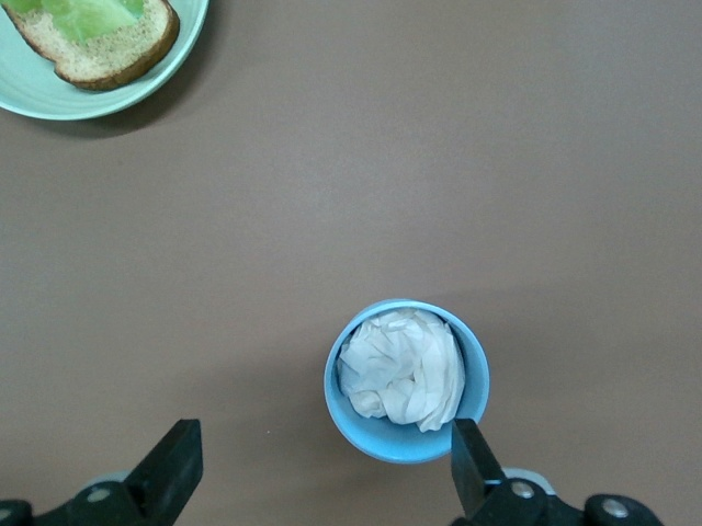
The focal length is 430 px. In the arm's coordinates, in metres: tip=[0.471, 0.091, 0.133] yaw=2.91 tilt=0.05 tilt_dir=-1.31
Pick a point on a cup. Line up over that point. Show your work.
Cup: at (381, 438)
Where the gripper would land: (337, 383)
Error right in the image ≈ 0.022 m
Error up in the image ≈ -0.031 m
Image right, in the arm's axes = (cos(yaw), sin(yaw)) = (cos(2.91), sin(2.91)) = (-0.973, 0.230)
Image up, in the arm's axes = (-sin(yaw), cos(yaw)) = (-0.230, -0.973)
Move = error right × image right + error up × image up = 0.022 × (-0.973, 0.230) + (-0.031) × (-0.230, -0.973) = (-0.014, 0.035) m
Target = tip + move = (0.471, 0.091) + (-0.014, 0.035) = (0.457, 0.126) m
Distance to move = √((-0.014)² + 0.035²) = 0.038 m
Lined up before the move (within 0.02 m)? 0.038 ≥ 0.02, so no
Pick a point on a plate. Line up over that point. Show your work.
Plate: at (33, 92)
Where the gripper would land: (337, 383)
Error right in the image ≈ -0.216 m
Error up in the image ≈ 0.183 m
Image right, in the arm's axes = (cos(yaw), sin(yaw)) = (cos(2.91), sin(2.91)) = (-0.973, 0.230)
Image up, in the arm's axes = (-sin(yaw), cos(yaw)) = (-0.230, -0.973)
Move = error right × image right + error up × image up = -0.216 × (-0.973, 0.230) + 0.183 × (-0.230, -0.973) = (0.168, -0.228) m
Target = tip + move = (0.471, 0.091) + (0.168, -0.228) = (0.639, -0.137) m
Distance to move = √(0.168² + (-0.228)²) = 0.283 m
Lined up before the move (within 0.02 m)? 0.283 ≥ 0.02, so no
